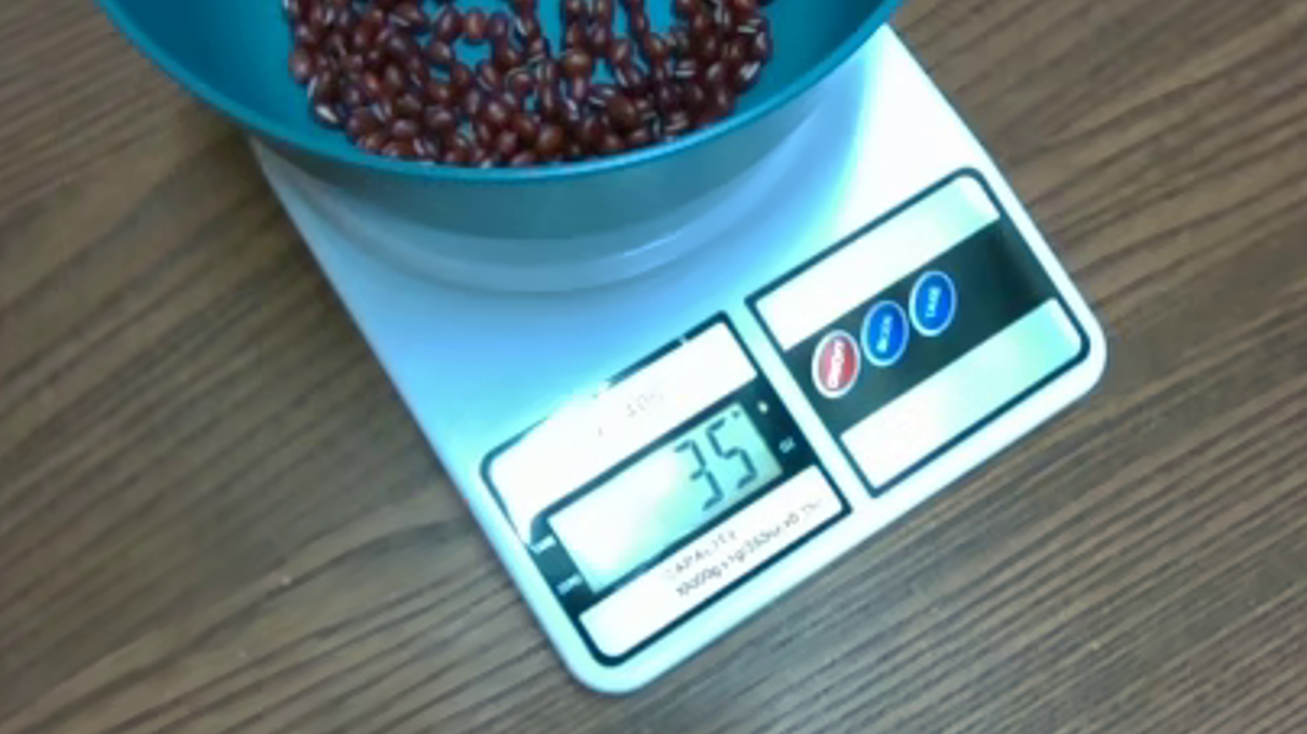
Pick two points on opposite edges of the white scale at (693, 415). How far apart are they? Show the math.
Real size: about 15.0 cm
Opposite edges: (427, 434), (953, 110)
Apparent size = sqrt((953 - 427)^2 + (434 - 110)^2) = 618 px
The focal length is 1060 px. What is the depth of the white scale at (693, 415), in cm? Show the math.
Depth = focal length * real size / apparent size = 1060 * 15.0 / 618 = 25.7 cm
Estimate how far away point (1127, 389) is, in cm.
26.9
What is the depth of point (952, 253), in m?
0.254
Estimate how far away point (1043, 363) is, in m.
0.253
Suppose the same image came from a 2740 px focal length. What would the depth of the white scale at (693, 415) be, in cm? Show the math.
Depth = focal length * real size / apparent size = 2740 * 15.0 / 618 = 66.5 cm
